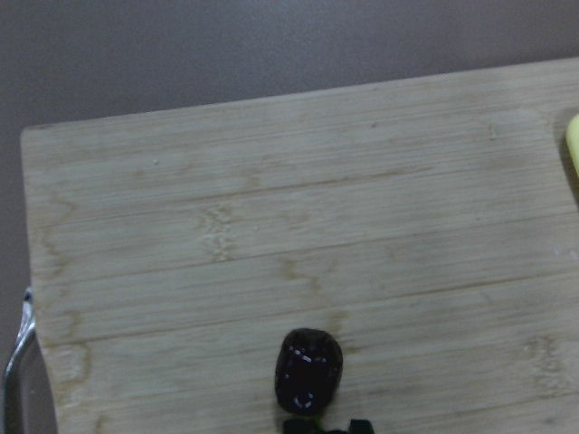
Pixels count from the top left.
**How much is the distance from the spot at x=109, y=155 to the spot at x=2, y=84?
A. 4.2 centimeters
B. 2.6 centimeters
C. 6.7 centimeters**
C. 6.7 centimeters

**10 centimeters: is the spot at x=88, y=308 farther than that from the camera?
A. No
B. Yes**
B. Yes

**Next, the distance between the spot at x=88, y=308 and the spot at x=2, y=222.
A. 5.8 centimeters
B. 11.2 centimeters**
A. 5.8 centimeters

